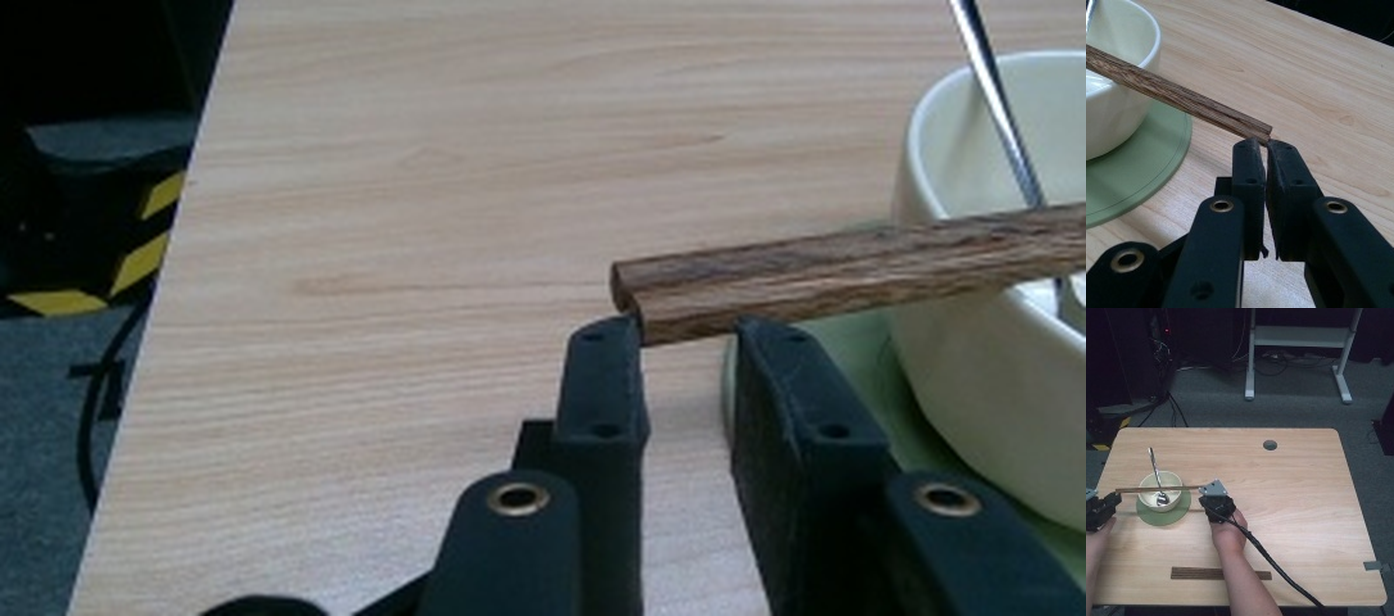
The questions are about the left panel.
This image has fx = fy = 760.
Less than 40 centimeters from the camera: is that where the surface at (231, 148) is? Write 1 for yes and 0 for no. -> 1
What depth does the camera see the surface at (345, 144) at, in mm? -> around 265 millimeters
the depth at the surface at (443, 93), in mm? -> around 290 millimeters
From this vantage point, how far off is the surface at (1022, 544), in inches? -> around 2.3 inches
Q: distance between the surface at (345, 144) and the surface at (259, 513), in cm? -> around 14.0 centimeters
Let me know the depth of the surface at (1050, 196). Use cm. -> around 18.7 centimeters
